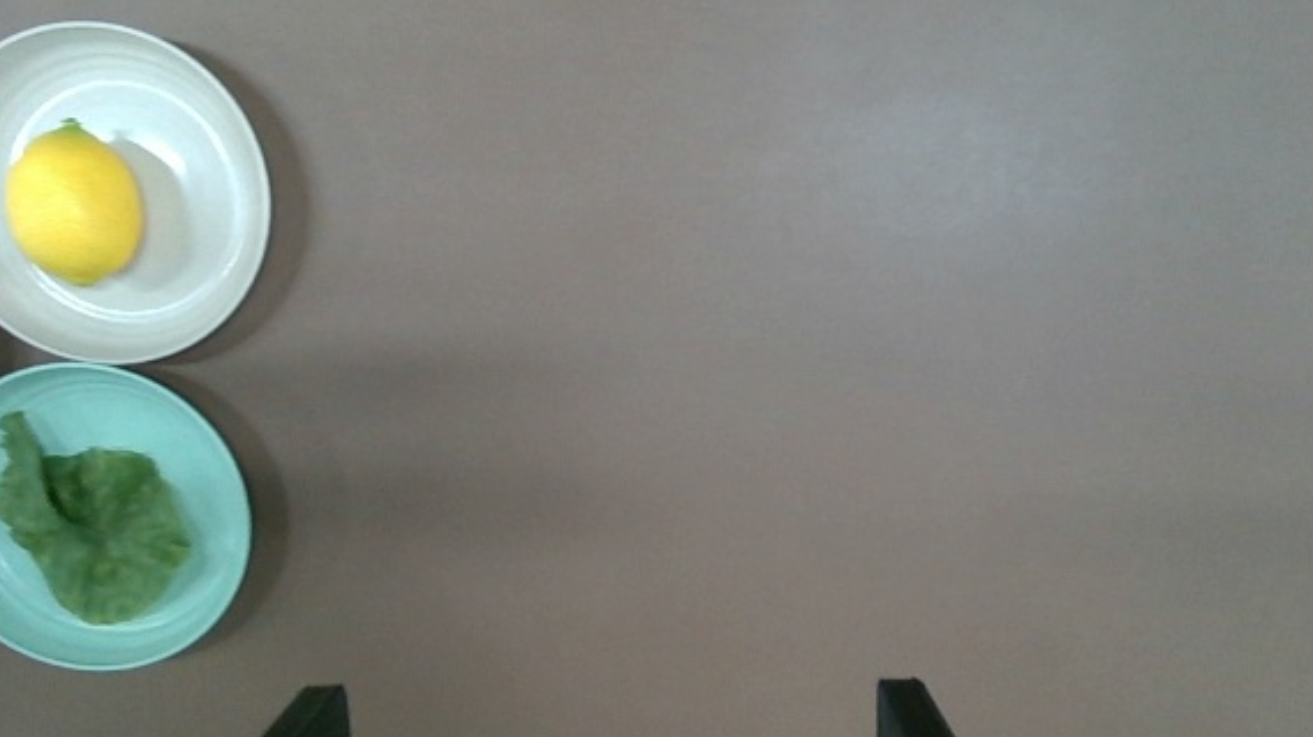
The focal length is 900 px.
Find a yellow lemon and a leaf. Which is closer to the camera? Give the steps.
Yellow lemon: at (72, 197), depth ≈ 48.1 cm
Leaf: at (98, 520), depth ≈ 54.8 cm
Comparison: 48.1 < 54.8
Closer: yellow lemon
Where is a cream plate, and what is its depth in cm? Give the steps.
Position in the image: (132, 88)
Edge pixels: (100, 24), (100, 361)
Apparent size = 361 - 24 = 337 px
Physical size ≈ 19.6 cm
Distance from the camera = focal length * physical size / apparent size = 900 * 19.6 / 337 = 52.3 cm
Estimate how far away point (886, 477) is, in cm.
57.7
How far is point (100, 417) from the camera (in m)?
0.546
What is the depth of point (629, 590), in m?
0.583
